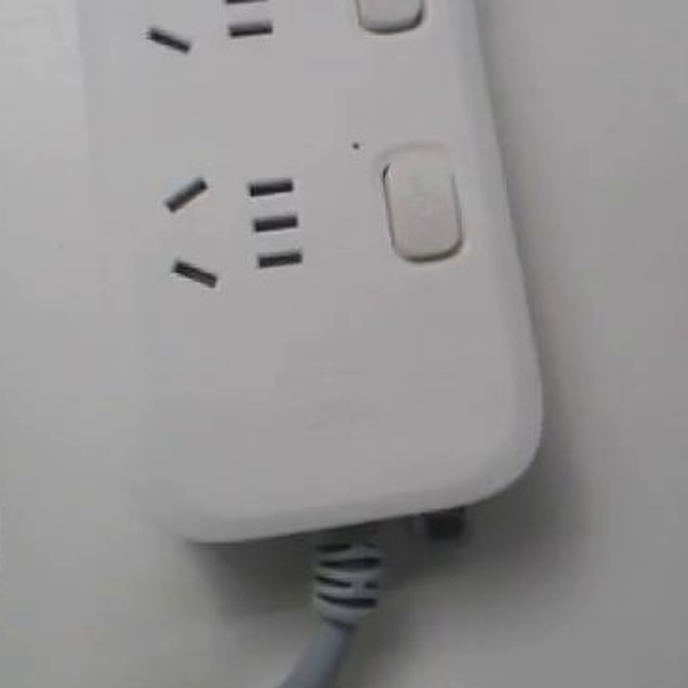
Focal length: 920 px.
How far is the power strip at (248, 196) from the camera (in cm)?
16.1
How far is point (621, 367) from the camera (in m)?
0.184
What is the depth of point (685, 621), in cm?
17.5
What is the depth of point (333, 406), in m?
0.150
